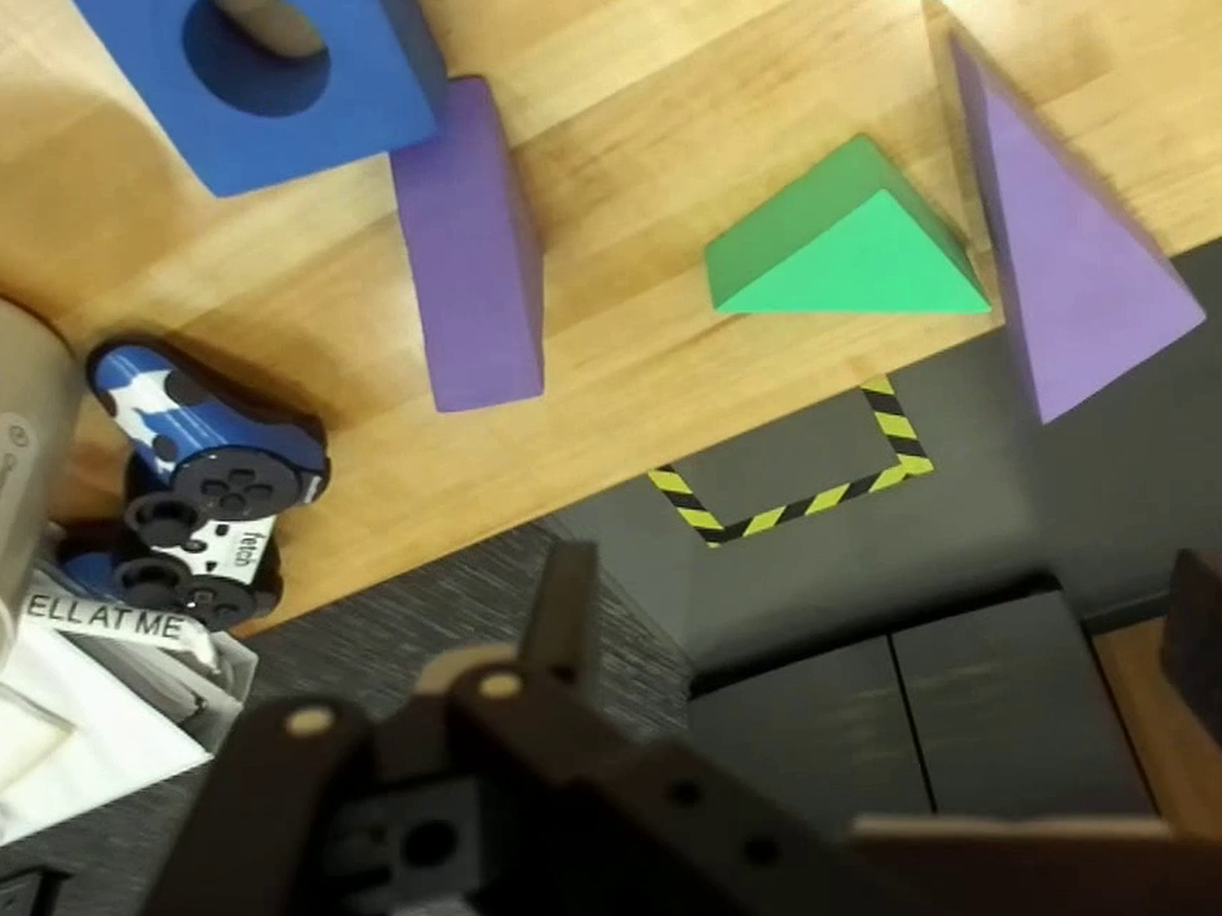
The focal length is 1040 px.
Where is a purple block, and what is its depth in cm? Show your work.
Pixel: (463, 215)
Edge pixels: (445, 100), (501, 402)
Apparent span = √((501 − 445)² + (402 − 100)²) = 307 px
True span ≈ 9.9 cm
Distance from the camera = focal length × true span ÷ apparent span = 1040 × 9.9 ÷ 307 = 33.5 cm
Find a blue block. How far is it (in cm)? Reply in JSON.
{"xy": [269, 116], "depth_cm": 30.2}
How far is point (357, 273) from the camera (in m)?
0.386
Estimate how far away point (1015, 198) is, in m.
0.351
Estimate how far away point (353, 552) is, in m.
0.504
